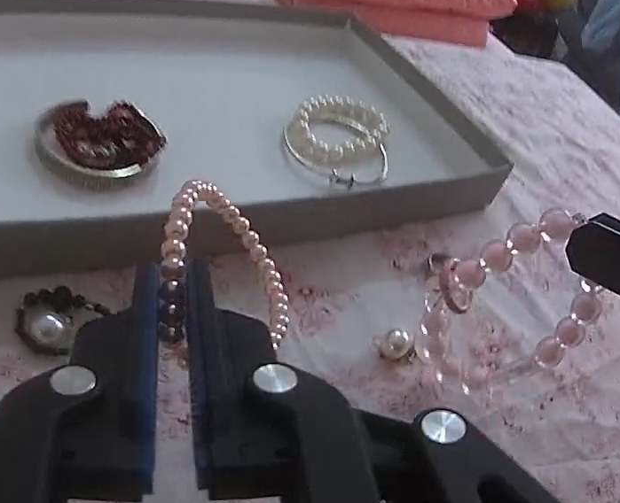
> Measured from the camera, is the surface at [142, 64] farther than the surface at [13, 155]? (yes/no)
yes
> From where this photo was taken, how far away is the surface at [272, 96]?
about 35.3 cm
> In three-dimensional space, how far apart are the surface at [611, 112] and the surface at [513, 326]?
about 49.0 cm
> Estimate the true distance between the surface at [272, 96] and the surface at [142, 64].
about 9.0 cm
